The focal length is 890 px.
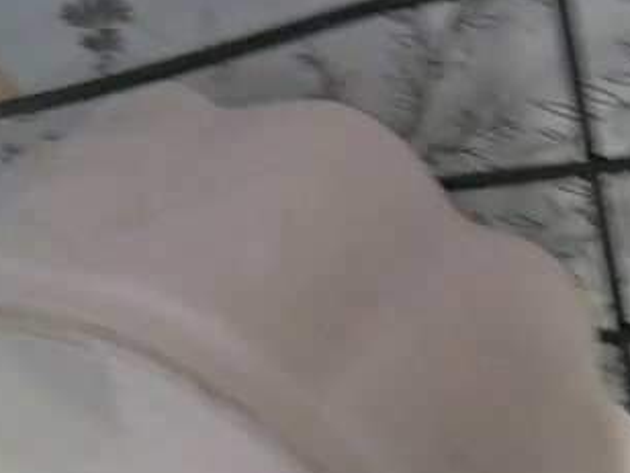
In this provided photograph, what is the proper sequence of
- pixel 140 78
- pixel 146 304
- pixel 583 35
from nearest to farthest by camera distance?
pixel 146 304, pixel 583 35, pixel 140 78

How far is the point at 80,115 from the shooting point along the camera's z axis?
18.0 cm

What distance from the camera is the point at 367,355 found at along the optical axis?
10.3cm

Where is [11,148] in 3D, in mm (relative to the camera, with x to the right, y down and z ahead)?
(-61, -18, 194)

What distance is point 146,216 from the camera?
11.3cm

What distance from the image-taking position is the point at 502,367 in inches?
4.36

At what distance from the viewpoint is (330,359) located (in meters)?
0.101

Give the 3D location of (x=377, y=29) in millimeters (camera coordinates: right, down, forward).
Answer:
(11, -33, 144)

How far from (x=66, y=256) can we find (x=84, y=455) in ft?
0.085

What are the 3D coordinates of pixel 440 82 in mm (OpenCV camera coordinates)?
(21, -24, 143)

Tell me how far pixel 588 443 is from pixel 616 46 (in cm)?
5.8

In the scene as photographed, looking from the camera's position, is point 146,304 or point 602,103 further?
point 602,103

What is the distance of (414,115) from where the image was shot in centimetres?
14.7

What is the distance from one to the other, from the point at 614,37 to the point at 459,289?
0.150ft

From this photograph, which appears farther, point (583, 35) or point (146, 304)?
point (583, 35)

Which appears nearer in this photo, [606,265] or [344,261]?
[344,261]

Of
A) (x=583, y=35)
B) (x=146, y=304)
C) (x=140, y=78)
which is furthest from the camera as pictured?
(x=140, y=78)

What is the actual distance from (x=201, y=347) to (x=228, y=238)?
1.5cm

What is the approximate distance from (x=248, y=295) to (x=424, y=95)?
5.8cm

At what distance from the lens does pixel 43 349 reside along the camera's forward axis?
0.356ft

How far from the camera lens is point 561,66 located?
0.133m

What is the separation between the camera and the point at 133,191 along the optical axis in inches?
4.62

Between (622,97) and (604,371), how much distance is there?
0.050 meters
